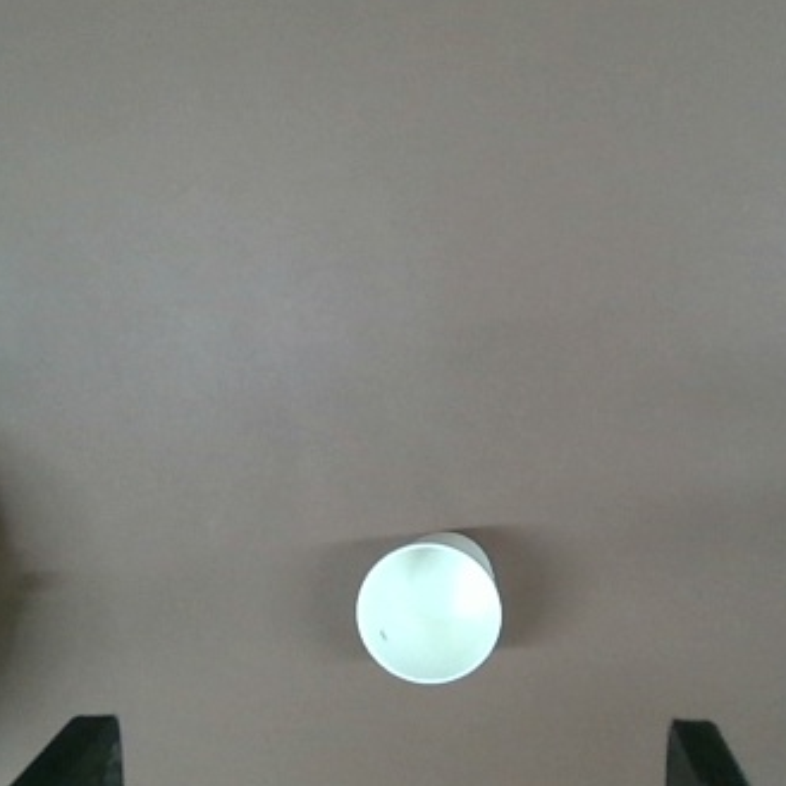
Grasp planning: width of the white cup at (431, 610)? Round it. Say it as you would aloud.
eight centimetres
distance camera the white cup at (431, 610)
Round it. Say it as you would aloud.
fifty-two centimetres
